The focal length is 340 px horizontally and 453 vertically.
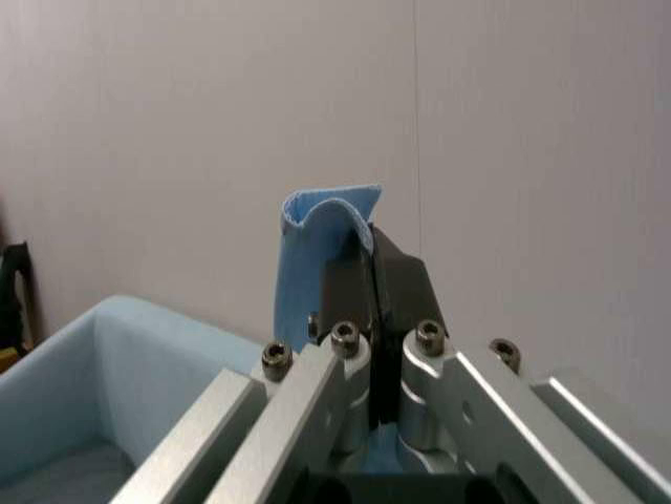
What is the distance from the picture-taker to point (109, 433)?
3.884ft

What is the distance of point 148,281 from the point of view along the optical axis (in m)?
1.132

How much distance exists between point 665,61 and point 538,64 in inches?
4.48

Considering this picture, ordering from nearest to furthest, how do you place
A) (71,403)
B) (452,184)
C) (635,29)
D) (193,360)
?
(635,29), (452,184), (193,360), (71,403)

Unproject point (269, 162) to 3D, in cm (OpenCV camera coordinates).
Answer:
(-13.1, -14.3, 71.1)

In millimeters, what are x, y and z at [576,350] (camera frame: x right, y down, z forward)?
(314, 93, 432)

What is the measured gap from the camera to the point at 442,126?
49.3 cm

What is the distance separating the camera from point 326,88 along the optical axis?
59.8 centimetres

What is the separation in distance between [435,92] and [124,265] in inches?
46.61

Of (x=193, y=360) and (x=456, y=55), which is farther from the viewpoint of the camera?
(x=193, y=360)

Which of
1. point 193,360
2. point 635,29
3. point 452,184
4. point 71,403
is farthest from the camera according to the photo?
point 71,403

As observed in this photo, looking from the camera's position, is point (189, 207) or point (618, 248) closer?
point (618, 248)

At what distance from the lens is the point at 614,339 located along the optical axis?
40.6 centimetres

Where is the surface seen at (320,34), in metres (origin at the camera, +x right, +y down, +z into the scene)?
(-0.021, -0.284, 0.584)

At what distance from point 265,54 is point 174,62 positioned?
347 mm

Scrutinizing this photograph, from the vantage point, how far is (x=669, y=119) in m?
0.350

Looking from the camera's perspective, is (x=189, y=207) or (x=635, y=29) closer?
(x=635, y=29)

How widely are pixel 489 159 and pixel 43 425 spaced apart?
1383 mm

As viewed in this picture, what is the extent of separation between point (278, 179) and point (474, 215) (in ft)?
1.284

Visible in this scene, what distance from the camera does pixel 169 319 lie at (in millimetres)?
1012

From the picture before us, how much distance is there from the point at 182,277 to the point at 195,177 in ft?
0.796

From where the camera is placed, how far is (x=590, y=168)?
0.397 m

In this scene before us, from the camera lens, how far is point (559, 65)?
398 mm
